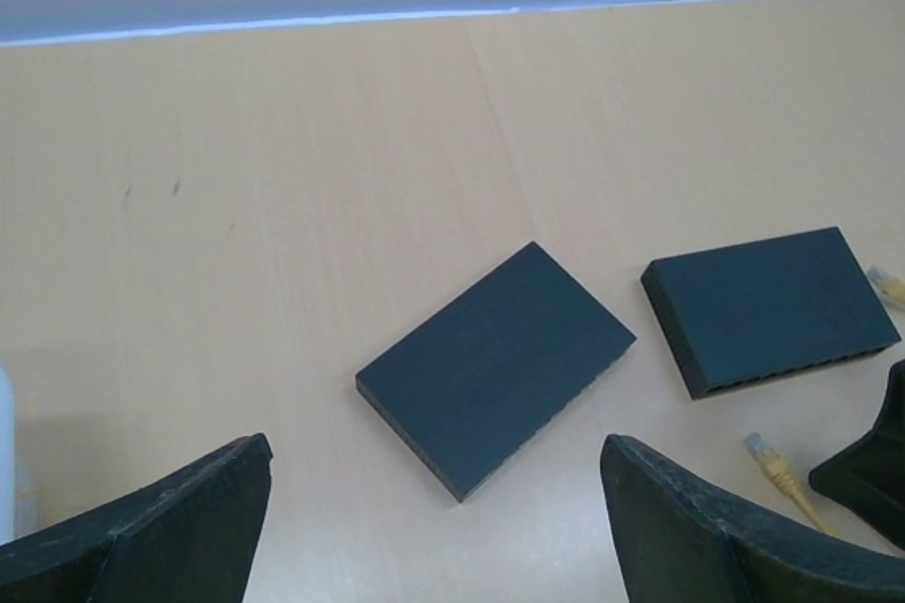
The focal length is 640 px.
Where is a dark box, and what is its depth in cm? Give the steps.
Pixel: (482, 375)
Endpoints: (445, 308), (547, 420)
Apparent size = sqrt((547 - 445)^2 + (420 - 308)^2) = 151 px
Physical size ≈ 9.8 cm
Depth = focal length * physical size / apparent size = 640 * 9.8 / 151 = 41.5 cm
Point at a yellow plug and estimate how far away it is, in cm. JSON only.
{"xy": [771, 461], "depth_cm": 41.8}
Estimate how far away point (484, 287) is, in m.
0.423
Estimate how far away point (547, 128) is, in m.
0.514
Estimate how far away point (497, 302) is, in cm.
42.0
